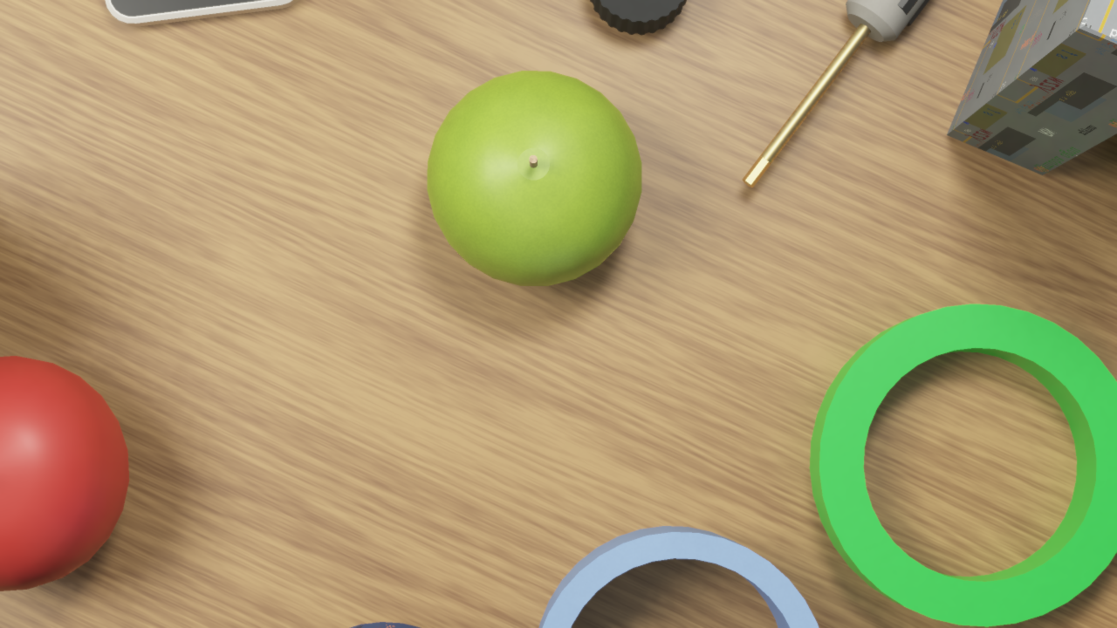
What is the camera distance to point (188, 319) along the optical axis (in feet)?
2.144

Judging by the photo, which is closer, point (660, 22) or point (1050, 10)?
point (1050, 10)

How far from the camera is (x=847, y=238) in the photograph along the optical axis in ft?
2.152

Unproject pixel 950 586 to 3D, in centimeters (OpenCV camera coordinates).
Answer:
(12.7, 8.8, 62.4)

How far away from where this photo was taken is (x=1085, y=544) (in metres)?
0.625

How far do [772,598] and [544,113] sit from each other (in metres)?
0.167

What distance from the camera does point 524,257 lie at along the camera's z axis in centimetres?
60.2

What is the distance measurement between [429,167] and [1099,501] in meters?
0.243

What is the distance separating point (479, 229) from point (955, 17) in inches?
7.40

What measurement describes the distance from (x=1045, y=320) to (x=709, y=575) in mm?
140

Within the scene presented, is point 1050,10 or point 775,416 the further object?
point 775,416

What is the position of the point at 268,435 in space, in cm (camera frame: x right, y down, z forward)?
(-9.8, 4.1, 65.1)

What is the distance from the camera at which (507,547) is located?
0.648m

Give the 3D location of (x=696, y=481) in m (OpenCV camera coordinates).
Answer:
(0.047, 0.057, 0.650)

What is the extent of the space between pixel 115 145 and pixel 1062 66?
0.317 meters

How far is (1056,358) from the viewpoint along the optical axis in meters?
0.629

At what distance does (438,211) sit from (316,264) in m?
0.064

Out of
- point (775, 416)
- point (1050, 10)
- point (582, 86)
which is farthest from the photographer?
point (775, 416)

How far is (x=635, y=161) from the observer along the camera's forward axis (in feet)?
2.008

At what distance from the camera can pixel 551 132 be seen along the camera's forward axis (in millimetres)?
595

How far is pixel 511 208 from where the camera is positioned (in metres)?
0.594

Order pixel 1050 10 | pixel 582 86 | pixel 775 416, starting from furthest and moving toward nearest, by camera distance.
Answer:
1. pixel 775 416
2. pixel 582 86
3. pixel 1050 10

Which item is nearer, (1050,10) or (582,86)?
(1050,10)
